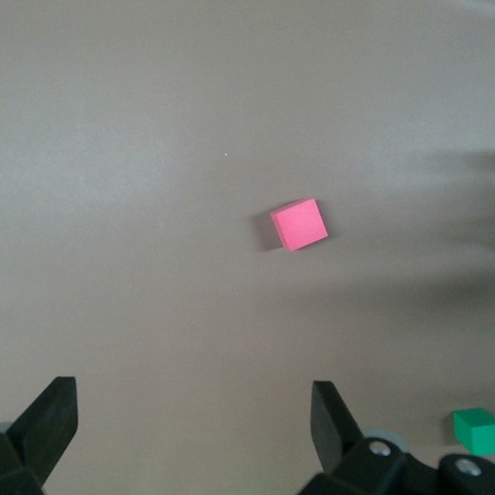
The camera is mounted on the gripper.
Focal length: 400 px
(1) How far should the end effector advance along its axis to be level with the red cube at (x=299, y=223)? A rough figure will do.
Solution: It's 42 centimetres.
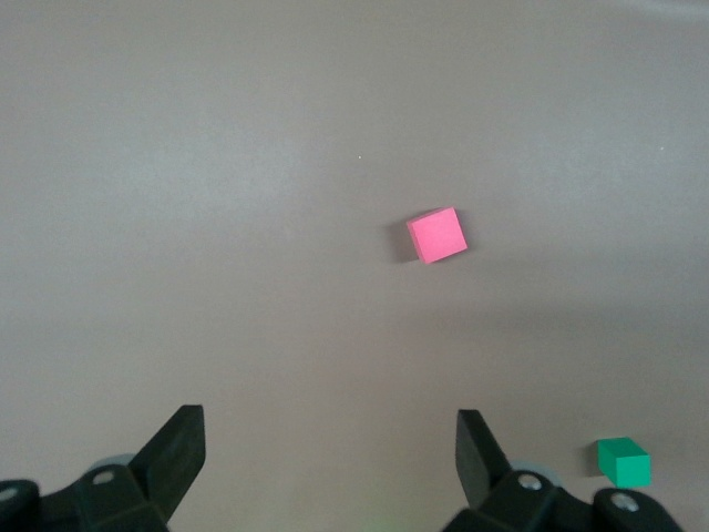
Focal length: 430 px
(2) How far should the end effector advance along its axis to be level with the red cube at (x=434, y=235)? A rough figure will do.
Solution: It's 42 centimetres.
